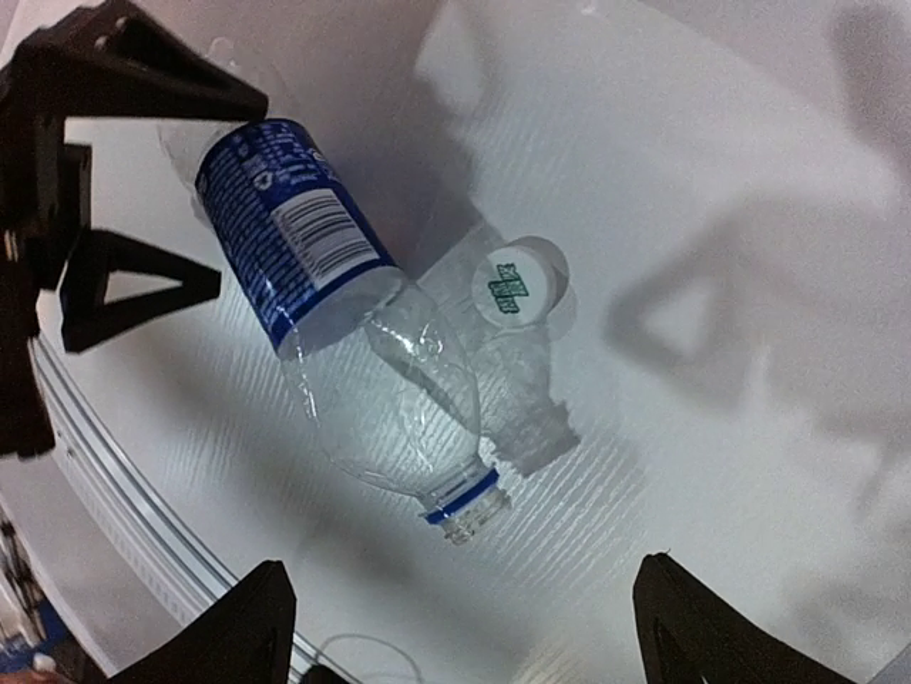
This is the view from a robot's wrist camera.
Of the white cap seen at x=514, y=285 and the blue label seen at x=295, y=235, the more compact one in real life is the white cap.
To sit at the horizontal centre of the frame, the blue label seen at x=295, y=235 should move right.
direction to move the white cap seen at x=514, y=285 to reach the bottle seen at x=372, y=356, left or right: left
Toward the blue label seen at x=295, y=235, the bottle seen at x=372, y=356 must move in the image in this vertical direction: up.
